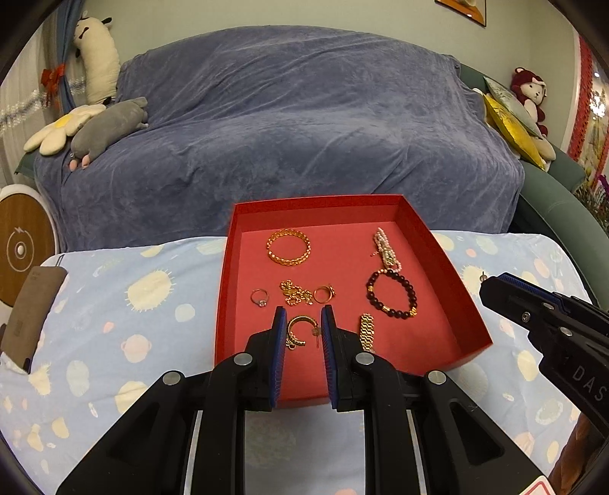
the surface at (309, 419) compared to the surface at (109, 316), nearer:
surface at (309, 419)
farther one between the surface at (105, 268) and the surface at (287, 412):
surface at (105, 268)
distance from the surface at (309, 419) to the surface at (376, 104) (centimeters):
111
